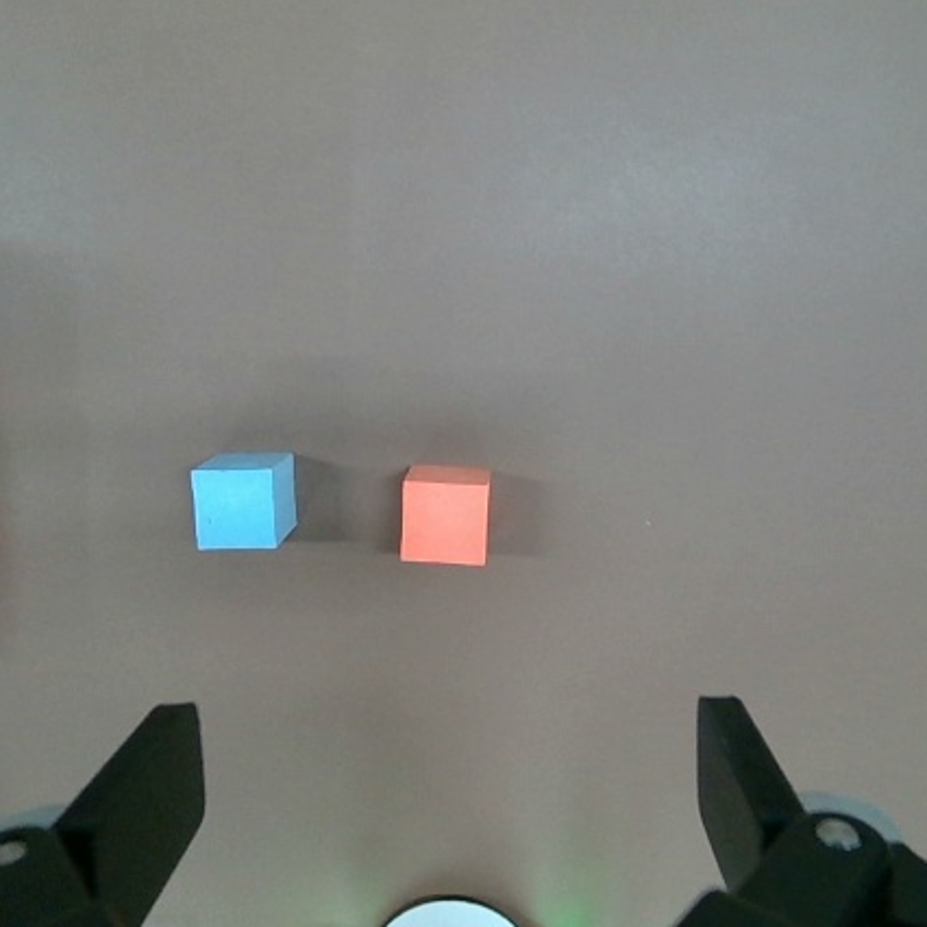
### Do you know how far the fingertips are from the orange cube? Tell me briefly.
Around 44.2 centimeters, I'd say.

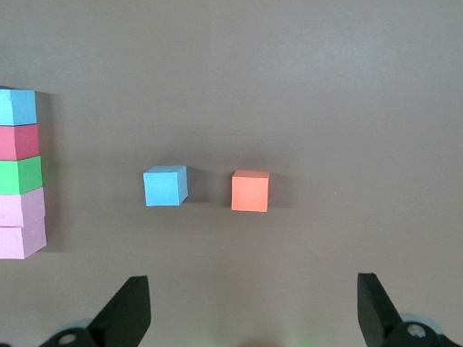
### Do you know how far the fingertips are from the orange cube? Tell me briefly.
Around 44.2 centimeters, I'd say.

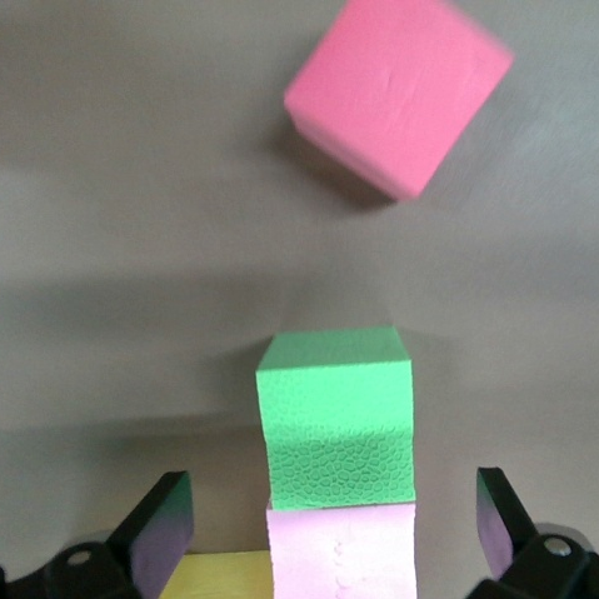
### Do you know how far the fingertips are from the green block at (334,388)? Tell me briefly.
Around 3.3 centimeters, I'd say.

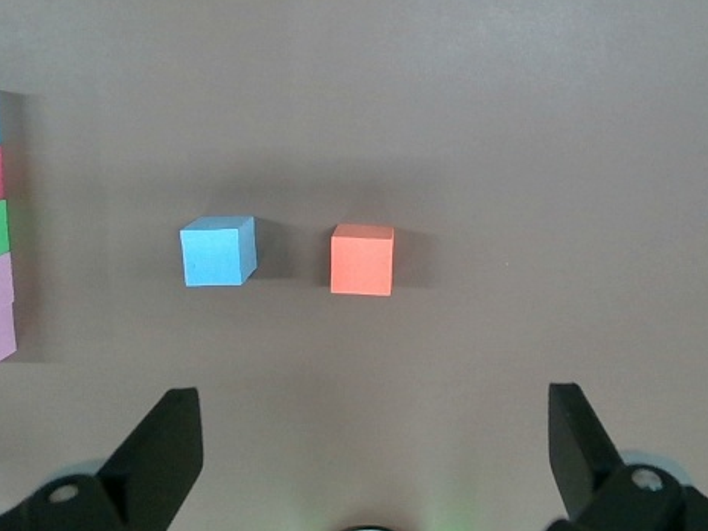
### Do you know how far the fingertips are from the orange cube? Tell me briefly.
Around 43.5 centimeters, I'd say.

